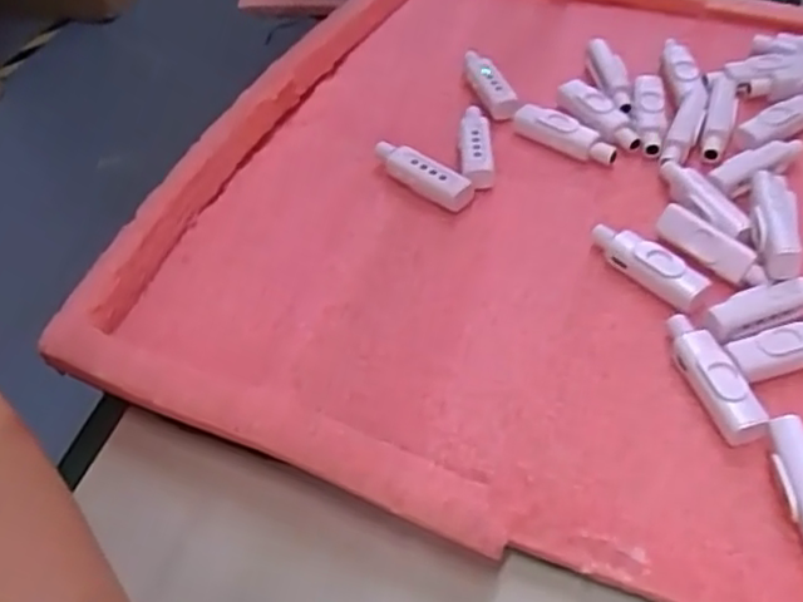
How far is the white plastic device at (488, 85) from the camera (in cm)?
43.4
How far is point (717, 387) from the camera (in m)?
0.295
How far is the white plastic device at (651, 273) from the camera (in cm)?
34.3
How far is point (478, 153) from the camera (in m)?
0.395
